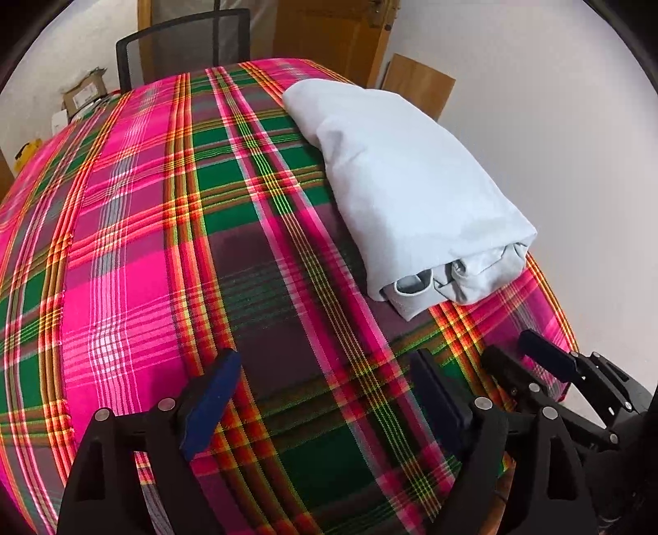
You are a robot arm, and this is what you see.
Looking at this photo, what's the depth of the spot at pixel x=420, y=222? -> 11.5 cm
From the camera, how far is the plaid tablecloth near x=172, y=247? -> 13.3 cm
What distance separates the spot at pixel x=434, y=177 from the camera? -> 13.7 cm
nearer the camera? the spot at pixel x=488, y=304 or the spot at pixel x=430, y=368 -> The spot at pixel x=430, y=368
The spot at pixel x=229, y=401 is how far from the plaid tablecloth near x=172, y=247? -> 9.7 cm
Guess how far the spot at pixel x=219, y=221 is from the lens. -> 14.6 cm
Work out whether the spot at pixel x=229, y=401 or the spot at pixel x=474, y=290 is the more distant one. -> The spot at pixel x=474, y=290
